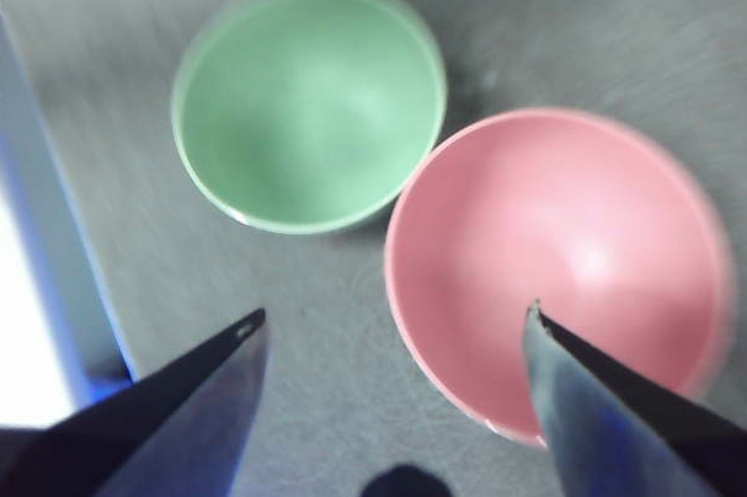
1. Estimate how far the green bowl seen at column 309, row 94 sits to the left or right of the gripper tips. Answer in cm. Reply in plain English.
In the left-right direction, the green bowl is displaced from the claw by 5.7 cm to the left.
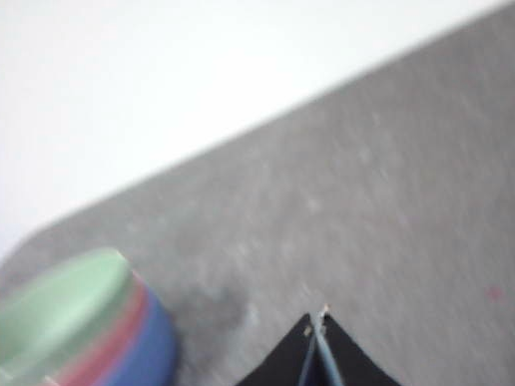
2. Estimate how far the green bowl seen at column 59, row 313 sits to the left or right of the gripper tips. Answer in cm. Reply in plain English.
In the left-right direction, the green bowl seen at column 59, row 313 is displaced from the claw by 23.3 cm to the left.
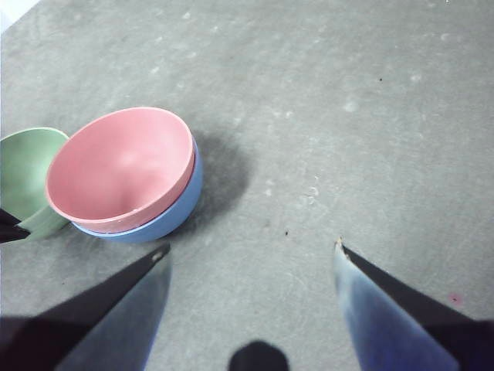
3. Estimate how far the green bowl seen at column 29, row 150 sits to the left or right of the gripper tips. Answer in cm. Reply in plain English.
In the left-right direction, the green bowl seen at column 29, row 150 is displaced from the claw by 28.3 cm to the left.
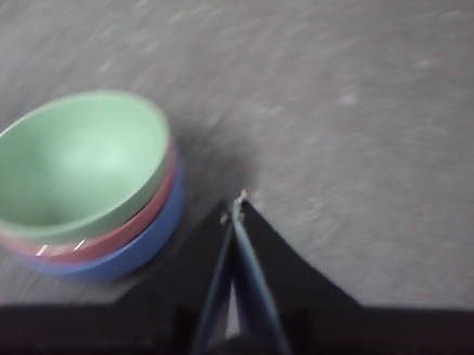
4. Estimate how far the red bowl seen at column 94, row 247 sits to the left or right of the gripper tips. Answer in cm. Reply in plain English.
In the left-right direction, the red bowl seen at column 94, row 247 is displaced from the claw by 9.7 cm to the left.
